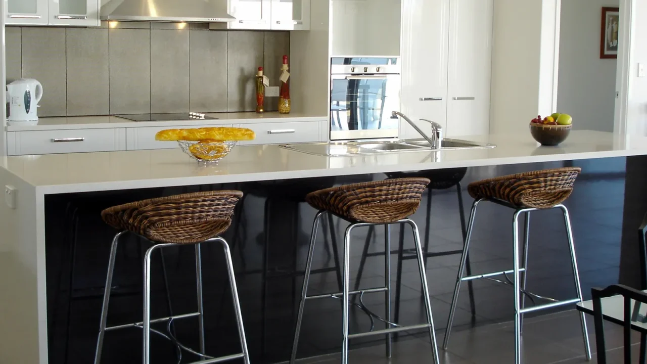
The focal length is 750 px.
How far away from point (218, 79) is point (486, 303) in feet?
9.15

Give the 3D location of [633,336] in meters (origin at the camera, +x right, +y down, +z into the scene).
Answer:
(1.51, 0.75, 3.66)

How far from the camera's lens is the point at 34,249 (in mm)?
2453

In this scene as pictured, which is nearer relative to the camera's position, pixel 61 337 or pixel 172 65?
pixel 61 337

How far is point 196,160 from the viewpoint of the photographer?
117 inches

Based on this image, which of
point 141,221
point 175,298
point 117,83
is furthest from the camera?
point 117,83

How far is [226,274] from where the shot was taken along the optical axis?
3.04 metres

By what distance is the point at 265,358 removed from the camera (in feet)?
10.4

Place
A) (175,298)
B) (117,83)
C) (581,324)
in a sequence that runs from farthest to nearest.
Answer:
(117,83) > (581,324) > (175,298)

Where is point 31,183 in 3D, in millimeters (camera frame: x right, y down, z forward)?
(-940, 6, 2416)

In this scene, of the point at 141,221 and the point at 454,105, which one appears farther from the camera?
the point at 454,105

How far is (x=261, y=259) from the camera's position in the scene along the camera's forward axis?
10.2 ft

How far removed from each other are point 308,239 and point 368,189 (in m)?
0.52

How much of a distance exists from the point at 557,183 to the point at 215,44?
3.12 metres

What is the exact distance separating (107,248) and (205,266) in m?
0.40

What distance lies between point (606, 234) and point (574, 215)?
0.89 ft

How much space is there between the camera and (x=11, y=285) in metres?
2.75

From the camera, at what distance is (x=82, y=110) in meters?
5.14

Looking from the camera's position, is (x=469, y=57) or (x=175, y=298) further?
(x=469, y=57)

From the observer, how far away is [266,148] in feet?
11.7

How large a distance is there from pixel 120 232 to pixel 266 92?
3279 mm

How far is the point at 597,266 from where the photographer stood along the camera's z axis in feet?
13.3

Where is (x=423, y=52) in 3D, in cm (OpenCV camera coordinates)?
(75, -97, 565)
